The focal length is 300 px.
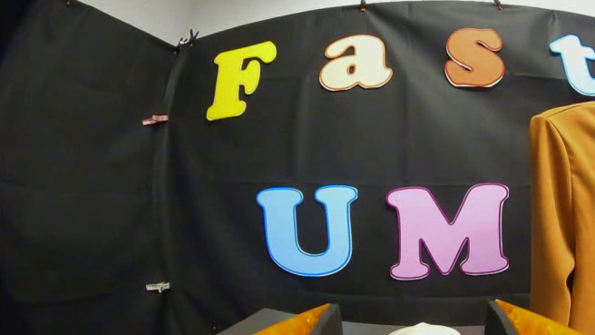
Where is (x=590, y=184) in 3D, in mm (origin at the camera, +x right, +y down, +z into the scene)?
(326, 19, 214)

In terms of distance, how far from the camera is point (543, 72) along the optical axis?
2.212 ft

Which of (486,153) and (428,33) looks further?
(428,33)

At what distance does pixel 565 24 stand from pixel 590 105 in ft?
2.95

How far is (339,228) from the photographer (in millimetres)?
881

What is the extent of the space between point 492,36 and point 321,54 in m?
0.60

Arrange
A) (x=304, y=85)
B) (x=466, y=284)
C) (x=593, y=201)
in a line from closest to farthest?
(x=593, y=201) < (x=466, y=284) < (x=304, y=85)

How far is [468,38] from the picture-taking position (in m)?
0.79

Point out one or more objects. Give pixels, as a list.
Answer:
- black cloth wall (99, 188)

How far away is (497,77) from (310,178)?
0.70 metres

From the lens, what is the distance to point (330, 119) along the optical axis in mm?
933

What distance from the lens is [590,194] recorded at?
0.700 feet

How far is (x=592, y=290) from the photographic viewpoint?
0.605 feet

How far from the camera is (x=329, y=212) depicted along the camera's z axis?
899 mm

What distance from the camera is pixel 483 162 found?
2.351 ft

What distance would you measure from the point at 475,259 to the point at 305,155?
0.63 m

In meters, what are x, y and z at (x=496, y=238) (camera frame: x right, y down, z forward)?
(0.532, 0.228, 0.658)

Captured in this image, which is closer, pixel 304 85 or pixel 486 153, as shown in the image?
pixel 486 153
